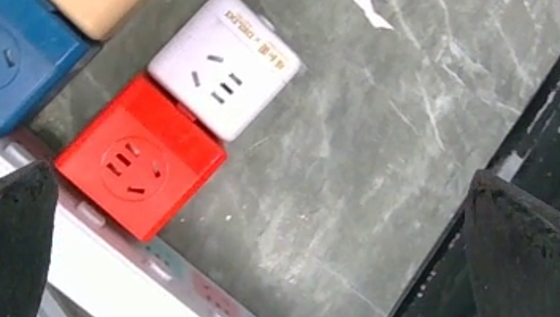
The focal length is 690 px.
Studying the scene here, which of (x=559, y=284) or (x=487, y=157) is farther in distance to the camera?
(x=487, y=157)

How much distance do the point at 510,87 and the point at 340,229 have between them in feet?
0.465

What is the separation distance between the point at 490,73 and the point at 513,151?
0.052 meters

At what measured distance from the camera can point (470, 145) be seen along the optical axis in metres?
0.433

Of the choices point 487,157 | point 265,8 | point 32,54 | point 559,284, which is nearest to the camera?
point 559,284

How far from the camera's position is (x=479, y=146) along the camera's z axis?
0.434 m

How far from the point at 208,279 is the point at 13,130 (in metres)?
0.138

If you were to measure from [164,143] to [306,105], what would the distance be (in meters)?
0.110

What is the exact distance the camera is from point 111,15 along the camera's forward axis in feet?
1.070

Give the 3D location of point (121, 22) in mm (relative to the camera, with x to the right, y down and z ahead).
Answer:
(-81, -70, 347)

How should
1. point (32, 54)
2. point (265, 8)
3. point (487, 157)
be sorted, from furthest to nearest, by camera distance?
point (487, 157), point (265, 8), point (32, 54)

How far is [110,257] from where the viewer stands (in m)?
0.313

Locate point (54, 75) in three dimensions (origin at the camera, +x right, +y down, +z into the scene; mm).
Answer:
(-104, -39, 315)

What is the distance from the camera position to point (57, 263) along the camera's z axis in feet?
1.015

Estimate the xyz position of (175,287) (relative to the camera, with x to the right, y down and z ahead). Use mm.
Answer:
(-50, 61, 335)

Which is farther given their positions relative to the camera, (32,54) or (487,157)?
(487,157)

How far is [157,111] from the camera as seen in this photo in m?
0.325

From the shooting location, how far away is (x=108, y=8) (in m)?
0.324

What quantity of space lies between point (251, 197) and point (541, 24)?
0.217m

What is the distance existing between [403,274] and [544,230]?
1.100 feet

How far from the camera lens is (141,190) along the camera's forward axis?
330 mm

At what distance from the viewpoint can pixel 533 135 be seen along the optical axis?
1.443ft

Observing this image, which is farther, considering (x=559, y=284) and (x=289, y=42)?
(x=289, y=42)
